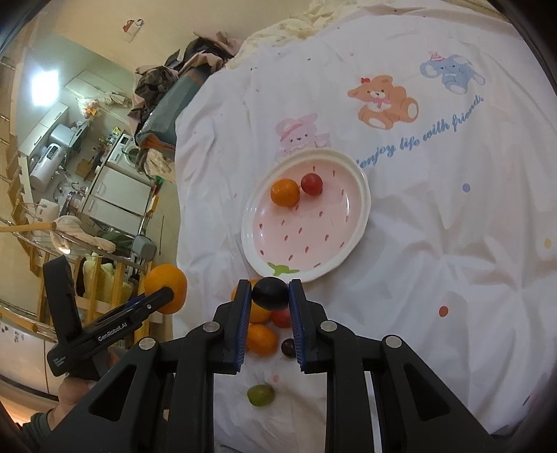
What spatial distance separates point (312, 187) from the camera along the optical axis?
288 mm

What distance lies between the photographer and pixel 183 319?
0.347 m

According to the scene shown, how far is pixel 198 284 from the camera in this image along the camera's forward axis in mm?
352

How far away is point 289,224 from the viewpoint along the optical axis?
316mm

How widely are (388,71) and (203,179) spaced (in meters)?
0.466

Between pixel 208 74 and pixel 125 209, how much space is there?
205.6 centimetres

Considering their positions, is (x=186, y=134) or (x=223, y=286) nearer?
(x=223, y=286)

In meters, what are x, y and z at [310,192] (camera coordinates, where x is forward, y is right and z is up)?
(0.294, 0.056, 0.055)

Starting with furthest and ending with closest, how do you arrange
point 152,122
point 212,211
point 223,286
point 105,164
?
point 105,164, point 152,122, point 212,211, point 223,286

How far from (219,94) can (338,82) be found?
442 mm

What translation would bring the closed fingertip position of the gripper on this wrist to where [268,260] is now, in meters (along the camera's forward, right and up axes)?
(0.173, -0.003, -0.003)

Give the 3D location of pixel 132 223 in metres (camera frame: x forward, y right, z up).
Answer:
(2.192, -1.653, 0.105)

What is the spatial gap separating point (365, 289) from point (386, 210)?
0.092m

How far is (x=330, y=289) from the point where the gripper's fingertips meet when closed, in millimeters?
127

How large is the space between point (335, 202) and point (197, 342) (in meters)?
0.252

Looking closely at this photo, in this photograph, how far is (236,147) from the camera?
45.5 cm

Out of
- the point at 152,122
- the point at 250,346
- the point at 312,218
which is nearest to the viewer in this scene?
the point at 250,346

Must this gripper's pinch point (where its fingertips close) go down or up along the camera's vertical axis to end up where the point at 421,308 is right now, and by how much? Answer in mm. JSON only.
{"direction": "down", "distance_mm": 36}

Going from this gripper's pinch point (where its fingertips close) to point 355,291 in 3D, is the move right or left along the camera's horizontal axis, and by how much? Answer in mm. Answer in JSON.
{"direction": "right", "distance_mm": 90}

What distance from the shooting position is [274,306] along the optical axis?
0.124 metres

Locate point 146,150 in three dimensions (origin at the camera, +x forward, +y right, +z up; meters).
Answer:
(0.821, -0.570, 0.376)

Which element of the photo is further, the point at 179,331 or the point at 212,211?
the point at 212,211

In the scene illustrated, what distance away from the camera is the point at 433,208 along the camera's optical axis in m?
0.183

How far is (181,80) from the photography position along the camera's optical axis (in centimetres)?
65.7

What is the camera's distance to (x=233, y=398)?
227 mm

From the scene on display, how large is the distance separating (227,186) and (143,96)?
2.364ft

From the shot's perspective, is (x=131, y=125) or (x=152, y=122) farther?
(x=131, y=125)
